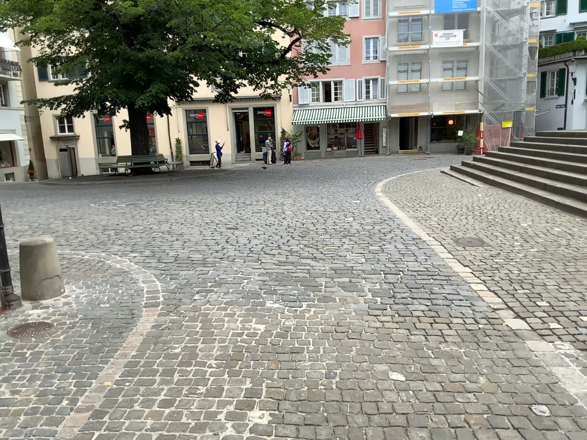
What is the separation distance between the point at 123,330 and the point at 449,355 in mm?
2180

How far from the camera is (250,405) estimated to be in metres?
2.48

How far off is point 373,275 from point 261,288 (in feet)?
3.79

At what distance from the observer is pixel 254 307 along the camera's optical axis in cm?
385

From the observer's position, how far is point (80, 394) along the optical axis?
8.42ft

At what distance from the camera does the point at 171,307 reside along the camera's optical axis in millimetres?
3820

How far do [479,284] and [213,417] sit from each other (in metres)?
2.93

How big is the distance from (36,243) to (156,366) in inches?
68.1

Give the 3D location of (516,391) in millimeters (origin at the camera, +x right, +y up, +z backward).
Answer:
(1213, -917, -2600)

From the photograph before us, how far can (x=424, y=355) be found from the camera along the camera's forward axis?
305 cm

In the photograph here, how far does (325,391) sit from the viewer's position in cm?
262

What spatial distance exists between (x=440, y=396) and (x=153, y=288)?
8.57ft

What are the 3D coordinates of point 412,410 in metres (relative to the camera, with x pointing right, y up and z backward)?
(0.62, -0.95, -2.43)

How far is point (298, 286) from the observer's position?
4375 millimetres

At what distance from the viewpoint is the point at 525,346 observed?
124 inches

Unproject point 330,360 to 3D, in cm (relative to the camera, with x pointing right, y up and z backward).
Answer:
(25, -85, -298)

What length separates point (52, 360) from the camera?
2934mm
